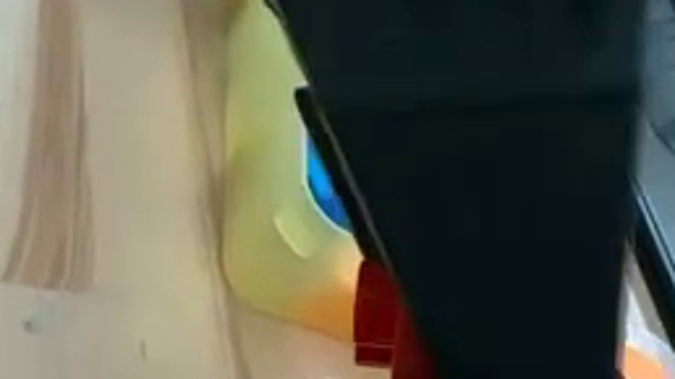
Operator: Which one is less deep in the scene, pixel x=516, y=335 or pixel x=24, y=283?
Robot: pixel x=516, y=335
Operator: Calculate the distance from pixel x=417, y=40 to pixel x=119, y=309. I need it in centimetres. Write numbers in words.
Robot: twenty-six centimetres
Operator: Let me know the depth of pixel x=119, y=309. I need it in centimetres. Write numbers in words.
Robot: thirty centimetres
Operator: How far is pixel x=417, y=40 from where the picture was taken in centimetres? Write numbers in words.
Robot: six centimetres
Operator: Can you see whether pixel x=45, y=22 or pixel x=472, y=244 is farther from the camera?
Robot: pixel x=45, y=22
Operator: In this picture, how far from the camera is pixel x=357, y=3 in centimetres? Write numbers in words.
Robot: six centimetres
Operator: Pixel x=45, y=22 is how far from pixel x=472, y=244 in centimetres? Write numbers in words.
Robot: thirty-three centimetres
